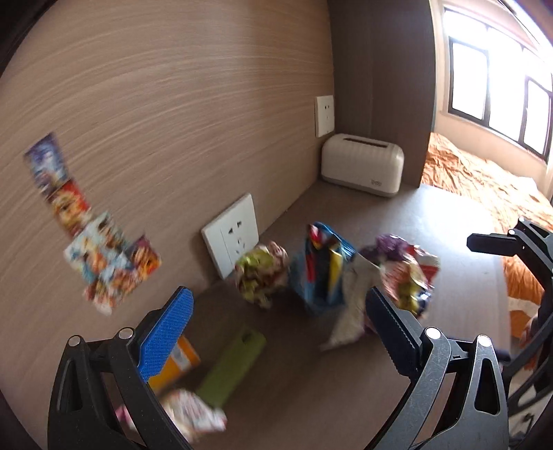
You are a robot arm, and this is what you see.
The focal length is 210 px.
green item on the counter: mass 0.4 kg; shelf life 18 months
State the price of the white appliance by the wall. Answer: The photo can't tell me what the white appliance cost.
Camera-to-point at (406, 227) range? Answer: 0.318 m
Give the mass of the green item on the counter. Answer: 0.4 kg
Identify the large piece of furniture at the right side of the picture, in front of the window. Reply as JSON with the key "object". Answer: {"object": "bed"}
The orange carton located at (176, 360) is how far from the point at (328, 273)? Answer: 0.166 m
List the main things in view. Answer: Crumpled wrappers, wall sockets, a white toaster, a bed, a window, gripper fingers
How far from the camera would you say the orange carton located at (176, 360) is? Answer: 0.158 m
